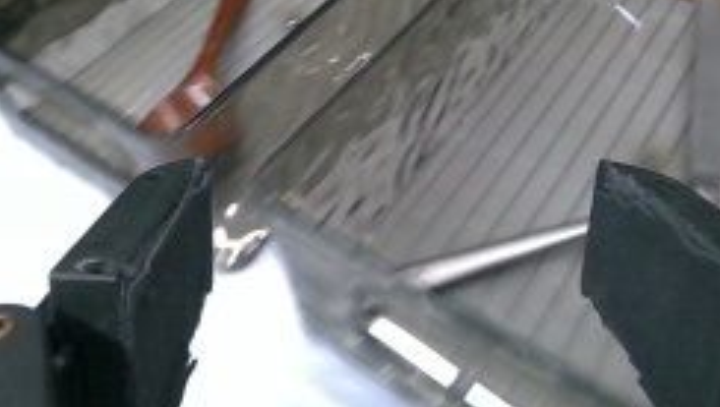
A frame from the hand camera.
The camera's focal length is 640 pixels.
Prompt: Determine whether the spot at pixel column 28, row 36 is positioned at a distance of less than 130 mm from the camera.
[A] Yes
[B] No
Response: [B] No

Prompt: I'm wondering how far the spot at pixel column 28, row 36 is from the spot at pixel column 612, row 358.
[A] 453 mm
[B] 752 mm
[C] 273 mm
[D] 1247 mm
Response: [C] 273 mm

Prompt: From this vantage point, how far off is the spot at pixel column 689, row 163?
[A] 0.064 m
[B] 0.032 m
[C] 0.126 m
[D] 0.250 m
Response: [D] 0.250 m

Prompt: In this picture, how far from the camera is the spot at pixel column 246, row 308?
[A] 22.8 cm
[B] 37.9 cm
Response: [A] 22.8 cm

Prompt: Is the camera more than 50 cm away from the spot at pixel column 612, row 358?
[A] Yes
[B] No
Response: [B] No

